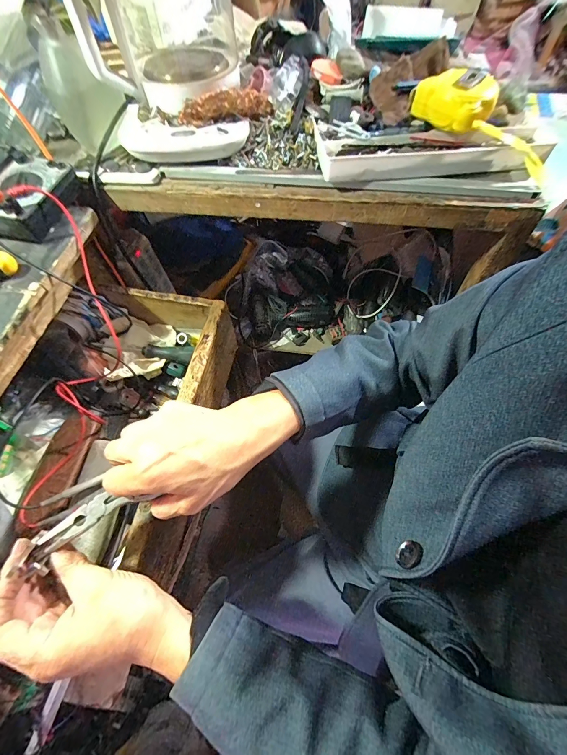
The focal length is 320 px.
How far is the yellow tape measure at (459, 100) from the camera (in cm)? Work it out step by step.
Endpoints: (411, 100), (497, 100)
True size ≈ 10.2 cm
Size in the image = 497 − 411 = 86 px
Distance = focal length × true size ÷ size in the image = 320 × 10.2 ÷ 86 = 38.0 cm
